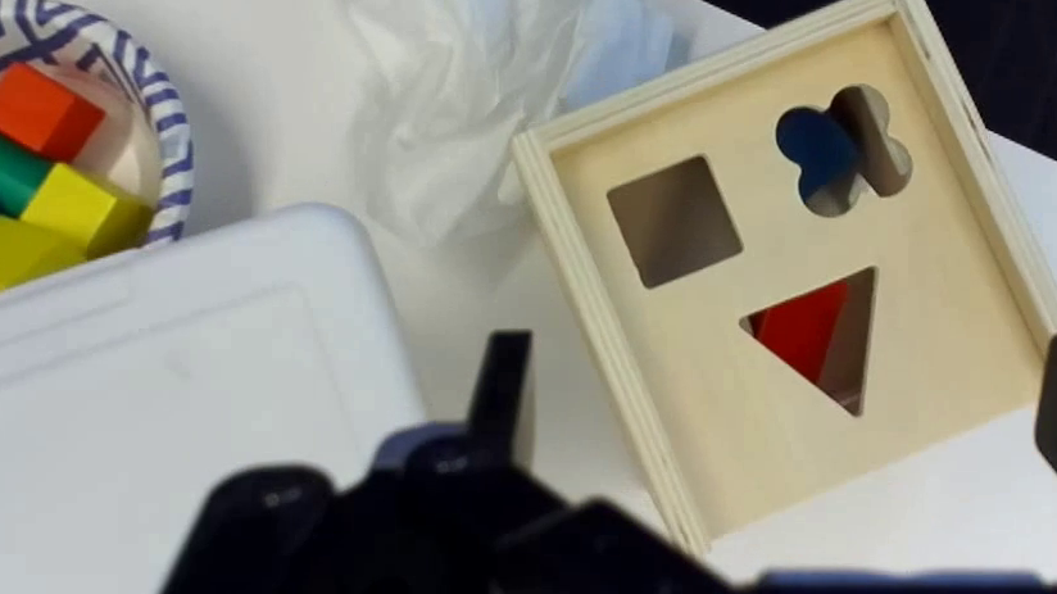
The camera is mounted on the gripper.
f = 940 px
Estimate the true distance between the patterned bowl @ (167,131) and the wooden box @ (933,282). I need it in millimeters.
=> 310 millimeters
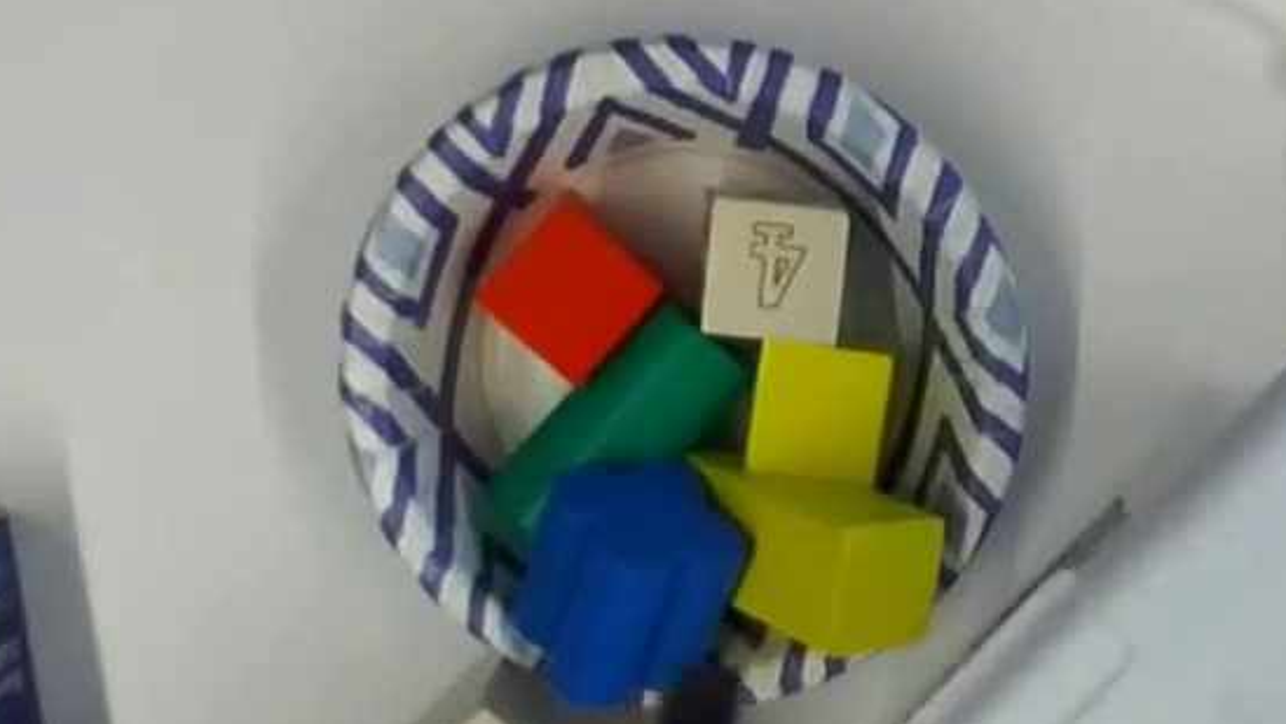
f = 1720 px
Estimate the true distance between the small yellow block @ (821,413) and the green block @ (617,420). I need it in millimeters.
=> 48 millimeters
